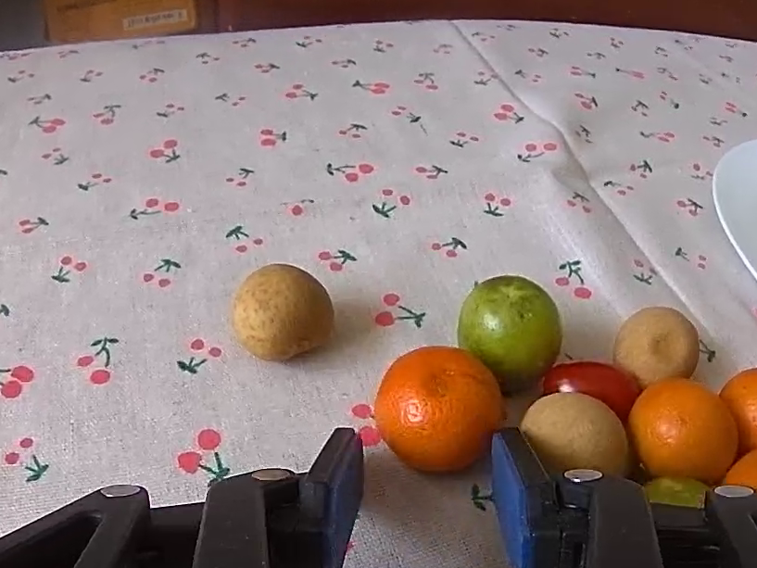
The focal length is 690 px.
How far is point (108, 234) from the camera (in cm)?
21.7
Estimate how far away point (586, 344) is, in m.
0.211
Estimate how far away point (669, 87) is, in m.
0.373
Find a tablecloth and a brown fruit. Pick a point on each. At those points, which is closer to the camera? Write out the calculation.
Tablecloth: pixel (153, 214), depth ≈ 23.2 cm
Brown fruit: pixel (283, 311), depth ≈ 17.8 cm
Comparison: 17.8 < 23.2
Closer: brown fruit
